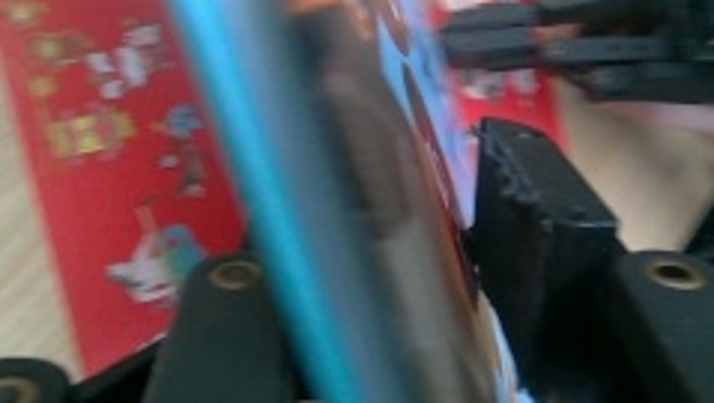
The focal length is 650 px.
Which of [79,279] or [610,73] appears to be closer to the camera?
[79,279]

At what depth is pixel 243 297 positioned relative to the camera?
0.247 ft

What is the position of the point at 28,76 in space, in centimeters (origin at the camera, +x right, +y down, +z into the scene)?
(-10.8, -4.1, 20.8)

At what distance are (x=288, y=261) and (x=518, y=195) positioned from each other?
0.037 m

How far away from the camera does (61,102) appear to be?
213mm

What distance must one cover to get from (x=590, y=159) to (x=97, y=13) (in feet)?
0.856

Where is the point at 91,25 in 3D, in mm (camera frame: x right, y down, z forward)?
(-91, -61, 218)

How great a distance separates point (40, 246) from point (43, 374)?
175mm

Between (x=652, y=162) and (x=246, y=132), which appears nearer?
(x=246, y=132)

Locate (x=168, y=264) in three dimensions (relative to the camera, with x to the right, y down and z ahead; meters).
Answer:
(-0.067, 0.022, 0.231)

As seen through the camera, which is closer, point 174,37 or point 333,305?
point 333,305

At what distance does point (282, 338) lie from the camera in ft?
0.223

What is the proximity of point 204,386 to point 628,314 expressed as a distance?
0.147 feet

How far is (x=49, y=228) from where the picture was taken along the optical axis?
8.34 inches

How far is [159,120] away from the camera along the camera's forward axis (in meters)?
0.230

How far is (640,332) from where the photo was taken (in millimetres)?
68

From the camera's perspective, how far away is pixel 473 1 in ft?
1.000

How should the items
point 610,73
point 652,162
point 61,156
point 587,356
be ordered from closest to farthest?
1. point 587,356
2. point 61,156
3. point 610,73
4. point 652,162

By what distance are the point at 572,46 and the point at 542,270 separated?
0.221m

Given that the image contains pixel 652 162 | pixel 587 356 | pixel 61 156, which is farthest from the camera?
pixel 652 162

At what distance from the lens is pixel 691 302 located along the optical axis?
0.229 ft

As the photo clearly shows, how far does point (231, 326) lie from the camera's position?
7.0 cm
